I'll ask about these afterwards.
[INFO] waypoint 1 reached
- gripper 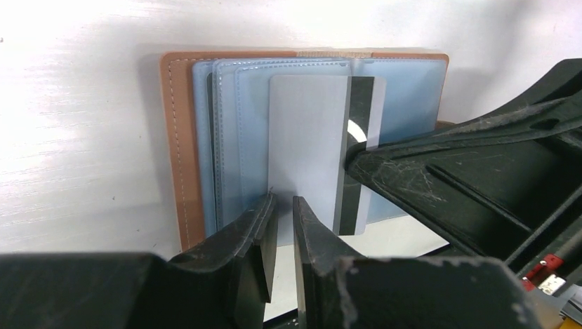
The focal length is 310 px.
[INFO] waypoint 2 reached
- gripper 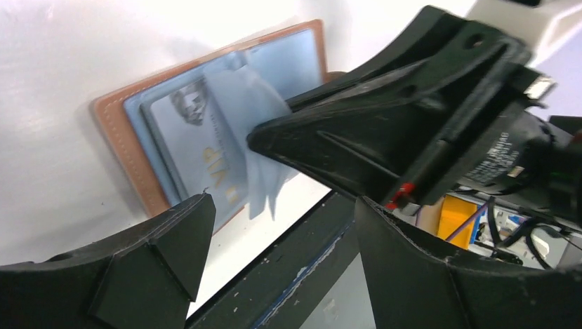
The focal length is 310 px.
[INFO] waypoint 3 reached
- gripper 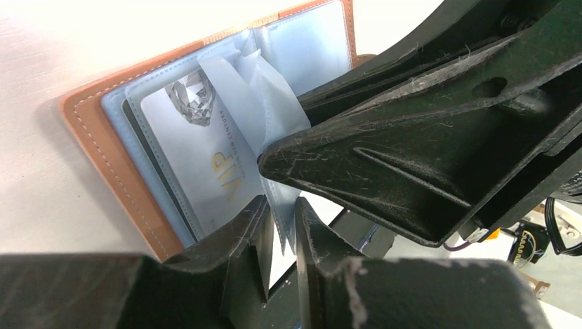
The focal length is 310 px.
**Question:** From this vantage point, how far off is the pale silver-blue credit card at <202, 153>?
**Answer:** 5.4 in

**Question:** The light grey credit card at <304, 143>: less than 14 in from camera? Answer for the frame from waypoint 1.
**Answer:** yes

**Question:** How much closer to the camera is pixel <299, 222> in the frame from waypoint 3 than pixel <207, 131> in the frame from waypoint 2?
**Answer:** 2.5 in

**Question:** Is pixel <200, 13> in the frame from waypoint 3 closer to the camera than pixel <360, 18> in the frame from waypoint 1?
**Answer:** yes

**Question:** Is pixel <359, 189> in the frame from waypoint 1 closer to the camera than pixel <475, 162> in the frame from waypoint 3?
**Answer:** no

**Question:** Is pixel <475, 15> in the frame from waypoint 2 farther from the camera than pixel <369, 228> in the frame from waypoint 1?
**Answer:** no

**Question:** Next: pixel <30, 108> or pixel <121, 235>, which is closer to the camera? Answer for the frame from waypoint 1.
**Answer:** pixel <30, 108>

